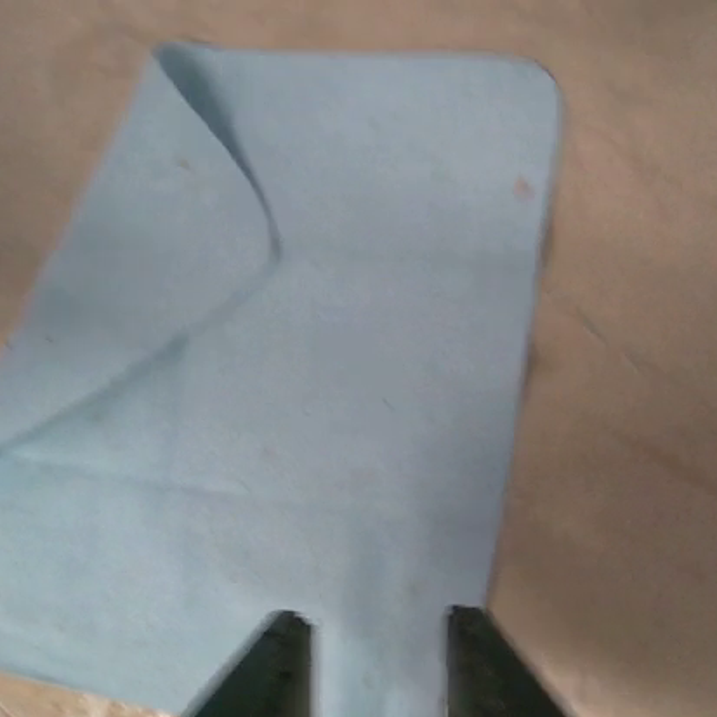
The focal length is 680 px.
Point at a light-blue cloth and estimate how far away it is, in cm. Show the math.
Pixel: (245, 415)
Endpoints: (154, 705), (349, 57)
Apparent size = sqrt((349 - 154)**2 + (705 - 57)**2) = 677 px
Physical size ~ 14.1 cm
Distance from the camera = focal length * physical size / apparent size = 680 * 14.1 / 677 = 14.2 cm
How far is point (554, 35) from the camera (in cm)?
12.4
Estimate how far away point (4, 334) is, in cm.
15.2
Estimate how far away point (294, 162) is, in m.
0.135
